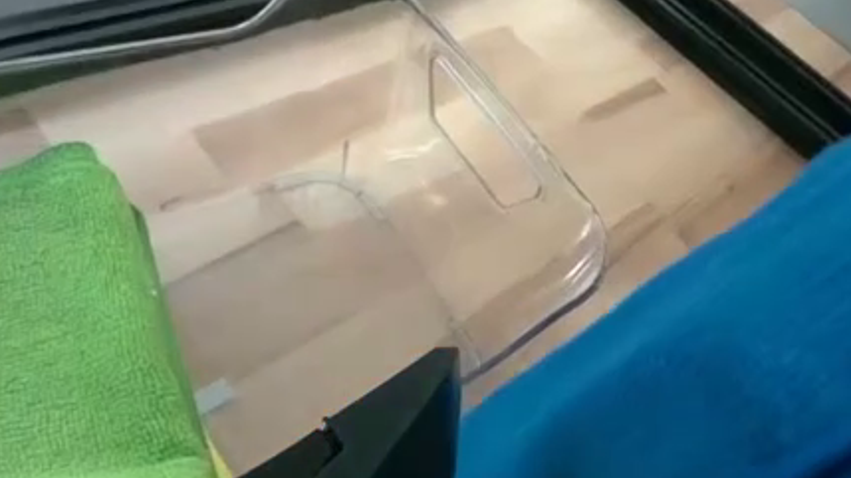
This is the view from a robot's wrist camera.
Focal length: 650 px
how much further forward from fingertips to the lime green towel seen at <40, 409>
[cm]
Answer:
The lime green towel seen at <40, 409>: 5.3 cm.
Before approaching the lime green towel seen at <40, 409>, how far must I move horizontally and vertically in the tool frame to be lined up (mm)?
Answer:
You'd move 141 mm to the left and 41 mm down.
